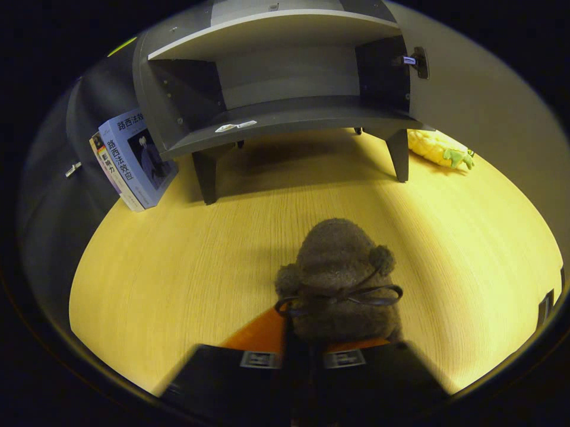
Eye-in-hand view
what is distance of the open shoe cabinet @ [275, 76] to the camera
I need it in cm.
37.7 cm
what is distance of the surface at [151, 237] to the camera
I need it in cm.
29.7 cm
what is distance of the surface at [228, 115] to the camera
I need it in cm.
35.4 cm
